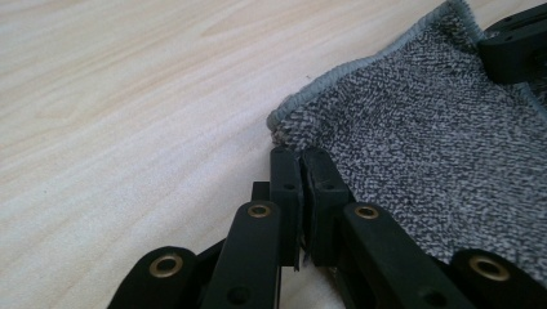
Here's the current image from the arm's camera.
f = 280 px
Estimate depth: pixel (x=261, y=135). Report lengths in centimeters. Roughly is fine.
13 cm.
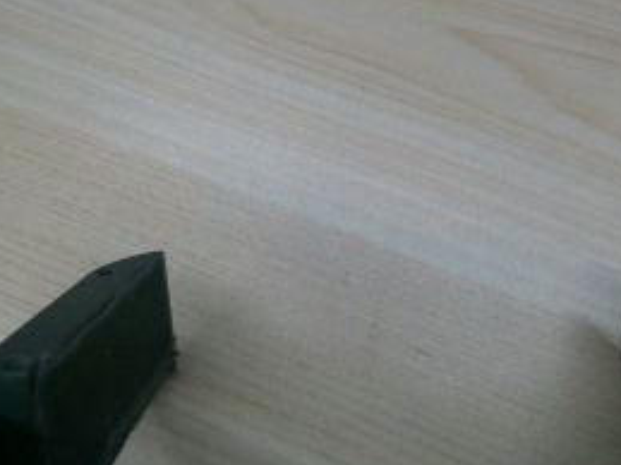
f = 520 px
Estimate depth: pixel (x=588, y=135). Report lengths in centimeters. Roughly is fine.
12 cm.
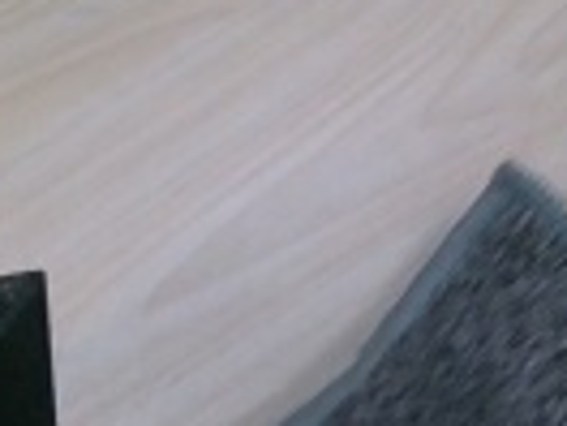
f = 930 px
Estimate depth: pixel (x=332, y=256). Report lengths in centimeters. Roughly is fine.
19 cm.
